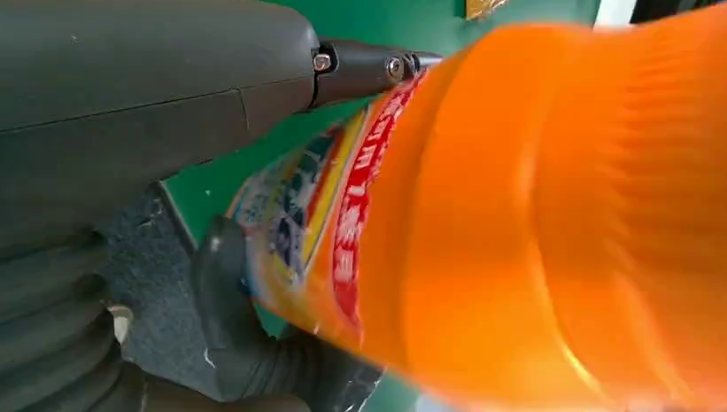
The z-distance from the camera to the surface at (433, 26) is 0.33 metres.
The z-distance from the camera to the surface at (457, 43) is 0.36 metres.
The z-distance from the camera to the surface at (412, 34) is 0.32 metres.
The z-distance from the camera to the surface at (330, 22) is 0.26 metres.
